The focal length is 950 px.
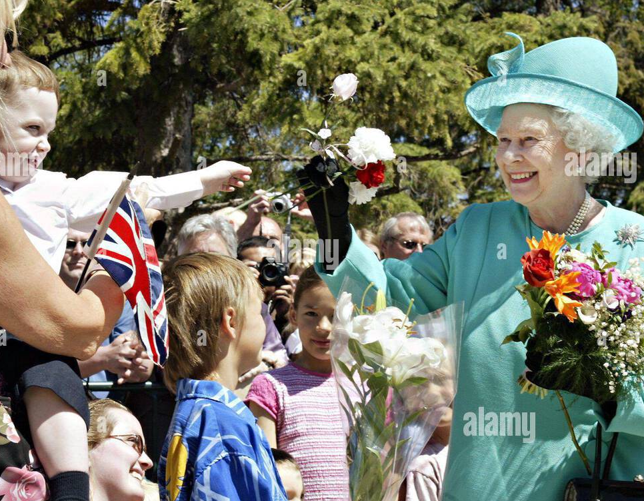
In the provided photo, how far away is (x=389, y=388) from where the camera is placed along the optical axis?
2263 mm

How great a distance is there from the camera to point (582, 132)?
2.71 meters

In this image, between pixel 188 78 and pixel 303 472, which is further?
pixel 188 78

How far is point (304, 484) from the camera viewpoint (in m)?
3.61

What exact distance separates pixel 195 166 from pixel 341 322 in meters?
9.43

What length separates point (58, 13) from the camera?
29.4ft

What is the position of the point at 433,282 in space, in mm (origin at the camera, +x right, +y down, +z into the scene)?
(329, 94, 2824)

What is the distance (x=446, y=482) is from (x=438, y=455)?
1.31 meters

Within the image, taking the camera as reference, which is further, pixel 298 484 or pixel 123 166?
pixel 123 166

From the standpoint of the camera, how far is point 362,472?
7.53 ft

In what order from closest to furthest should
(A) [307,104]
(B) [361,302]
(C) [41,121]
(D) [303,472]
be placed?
(B) [361,302] → (C) [41,121] → (D) [303,472] → (A) [307,104]

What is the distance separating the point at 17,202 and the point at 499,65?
4.93 ft

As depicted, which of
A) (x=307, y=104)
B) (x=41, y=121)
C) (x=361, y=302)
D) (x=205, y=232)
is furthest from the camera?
(x=307, y=104)

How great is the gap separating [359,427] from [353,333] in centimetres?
24

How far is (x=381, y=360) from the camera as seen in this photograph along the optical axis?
2.25 m

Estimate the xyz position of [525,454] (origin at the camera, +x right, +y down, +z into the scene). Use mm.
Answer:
(549, 549, 2561)

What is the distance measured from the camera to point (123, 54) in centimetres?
849

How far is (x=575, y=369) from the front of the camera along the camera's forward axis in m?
2.37

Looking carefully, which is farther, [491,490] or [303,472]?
[303,472]

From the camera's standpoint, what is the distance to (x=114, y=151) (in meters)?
9.53

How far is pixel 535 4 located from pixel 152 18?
27.3 feet

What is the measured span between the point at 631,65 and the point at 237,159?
6468mm

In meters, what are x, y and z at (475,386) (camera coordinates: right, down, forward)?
(0.43, 0.38, 2.63)
